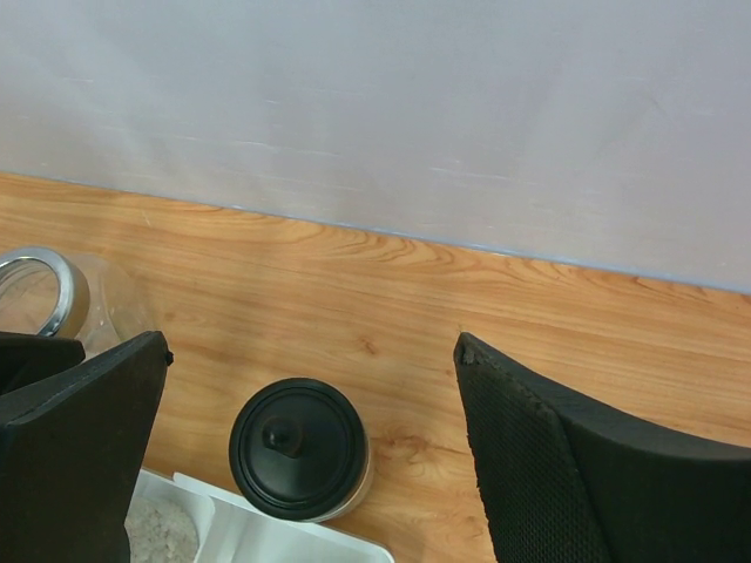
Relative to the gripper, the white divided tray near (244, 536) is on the left.
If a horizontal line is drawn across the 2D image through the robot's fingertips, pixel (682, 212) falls above it.
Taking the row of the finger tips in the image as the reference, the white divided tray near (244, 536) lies below it.
